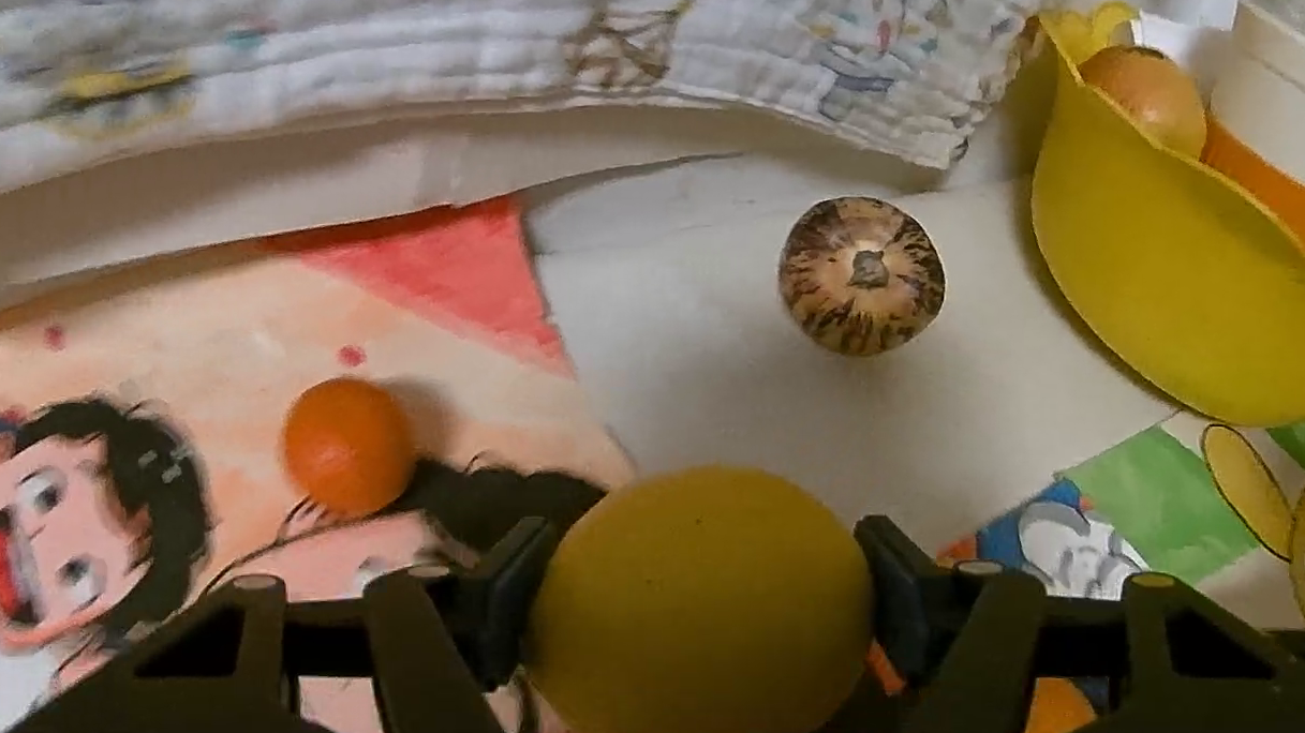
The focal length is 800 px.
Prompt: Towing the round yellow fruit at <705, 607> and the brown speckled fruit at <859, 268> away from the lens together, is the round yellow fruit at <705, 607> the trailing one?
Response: Yes.

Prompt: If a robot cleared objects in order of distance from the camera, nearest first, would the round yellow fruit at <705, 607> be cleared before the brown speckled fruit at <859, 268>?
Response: Yes.

